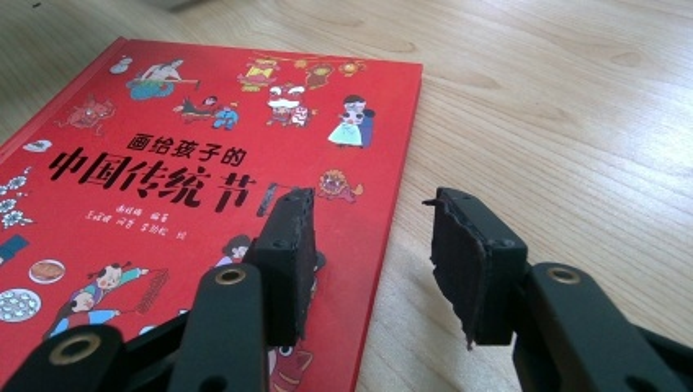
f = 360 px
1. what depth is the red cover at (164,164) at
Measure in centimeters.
14 cm from the camera.
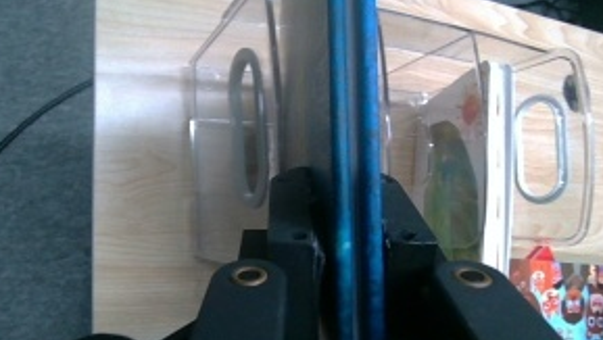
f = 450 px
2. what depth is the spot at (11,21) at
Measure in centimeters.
86 cm from the camera.
